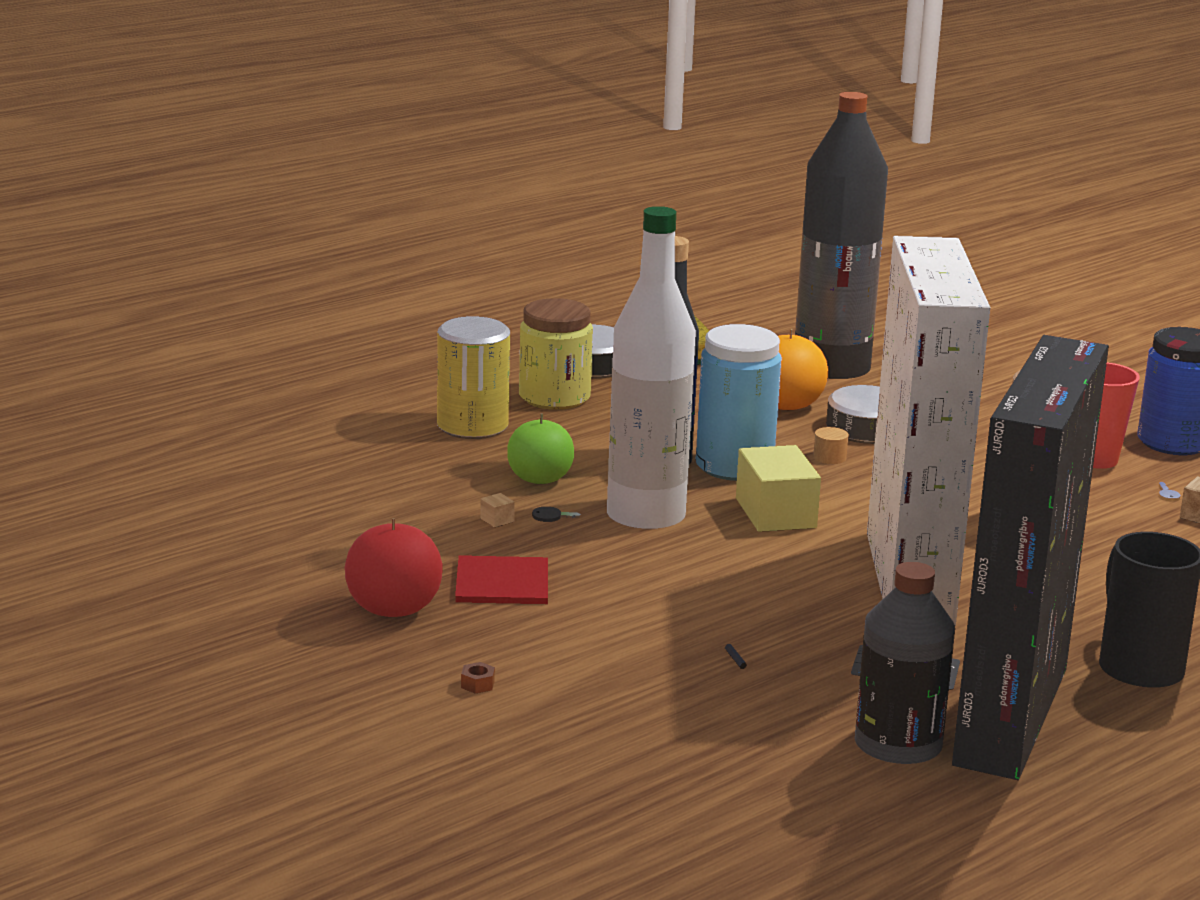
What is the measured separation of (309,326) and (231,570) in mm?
635

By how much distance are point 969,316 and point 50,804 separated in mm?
823

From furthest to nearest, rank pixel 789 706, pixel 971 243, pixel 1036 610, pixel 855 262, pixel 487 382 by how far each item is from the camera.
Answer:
1. pixel 971 243
2. pixel 855 262
3. pixel 487 382
4. pixel 789 706
5. pixel 1036 610

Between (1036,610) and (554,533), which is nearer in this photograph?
(1036,610)

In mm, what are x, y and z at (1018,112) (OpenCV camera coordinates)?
(673, -543, 3618)

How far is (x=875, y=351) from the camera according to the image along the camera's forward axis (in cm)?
258.8

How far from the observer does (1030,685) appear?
169.8cm

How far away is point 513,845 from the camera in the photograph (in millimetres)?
1626

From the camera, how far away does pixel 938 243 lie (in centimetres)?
200.1

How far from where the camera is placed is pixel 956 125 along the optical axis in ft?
11.583

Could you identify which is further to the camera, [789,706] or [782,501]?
[782,501]

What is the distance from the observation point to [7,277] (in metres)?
2.720

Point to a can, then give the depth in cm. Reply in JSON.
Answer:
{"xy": [473, 377], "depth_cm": 228.0}

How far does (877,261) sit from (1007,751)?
86.6 centimetres

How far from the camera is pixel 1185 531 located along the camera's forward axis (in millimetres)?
2163

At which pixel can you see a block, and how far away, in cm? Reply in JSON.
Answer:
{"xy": [778, 488], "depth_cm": 211.4}

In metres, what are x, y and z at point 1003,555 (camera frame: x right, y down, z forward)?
(0.299, 0.078, 1.668)

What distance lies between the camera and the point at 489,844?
5.335 feet

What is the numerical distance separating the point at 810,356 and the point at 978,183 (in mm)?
961
